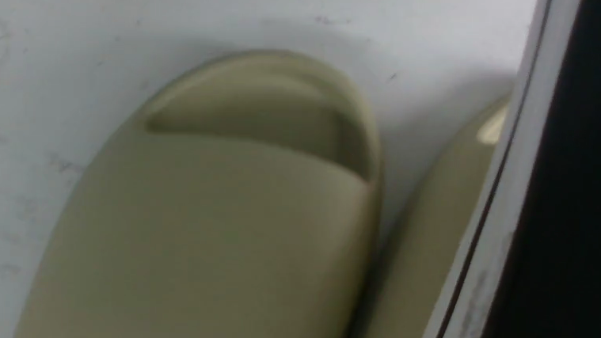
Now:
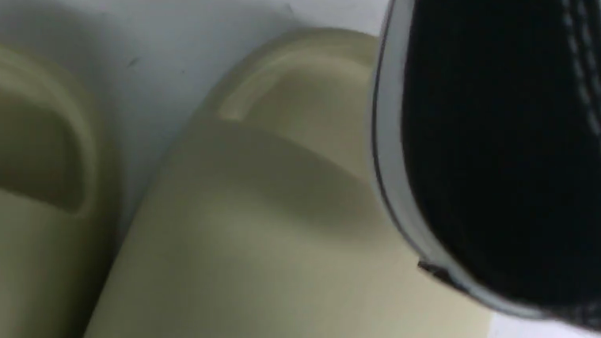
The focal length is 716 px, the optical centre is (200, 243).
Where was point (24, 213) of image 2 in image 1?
[335, 175]
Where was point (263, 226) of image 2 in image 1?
hidden
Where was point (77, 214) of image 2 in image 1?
[367, 184]
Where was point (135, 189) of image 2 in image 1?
[396, 179]
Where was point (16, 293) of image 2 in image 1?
[335, 234]
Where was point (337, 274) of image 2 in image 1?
out of view
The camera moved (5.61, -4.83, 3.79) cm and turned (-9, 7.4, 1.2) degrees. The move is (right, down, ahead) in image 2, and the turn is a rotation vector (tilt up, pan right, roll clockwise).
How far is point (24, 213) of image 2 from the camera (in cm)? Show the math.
In image 1: (335, 175)
Lens distortion: small
Corrected for the turn = (335, 175) rotated by (9, -7.4, -1.2) degrees = (241, 59)
Parallax in x = 241 - 24 = 217 px
Pixels from centre = 241 - 200 = 41 px
Depth = (focal length * move right - pixels from centre * move ahead) / parallax = (716 * 5.61 - 41 * 3.79) / 217 = (4016.76 - 155.39) / 217 = 3861.37 / 217 = 17.8 cm
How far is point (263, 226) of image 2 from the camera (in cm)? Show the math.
In image 1: hidden, so can't triangulate
Estimated depth ≈ 16.7 cm
